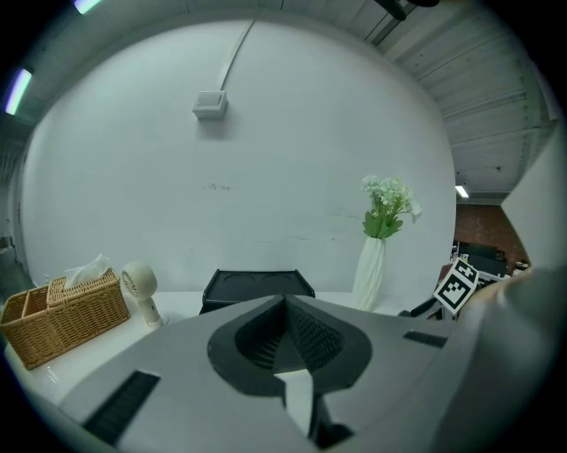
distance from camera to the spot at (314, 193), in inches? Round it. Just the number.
16
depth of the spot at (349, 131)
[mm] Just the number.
408
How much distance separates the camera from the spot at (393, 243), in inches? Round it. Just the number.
20
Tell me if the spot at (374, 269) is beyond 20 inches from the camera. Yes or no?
No
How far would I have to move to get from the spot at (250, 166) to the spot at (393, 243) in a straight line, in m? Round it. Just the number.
0.66
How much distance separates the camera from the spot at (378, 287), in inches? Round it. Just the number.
11
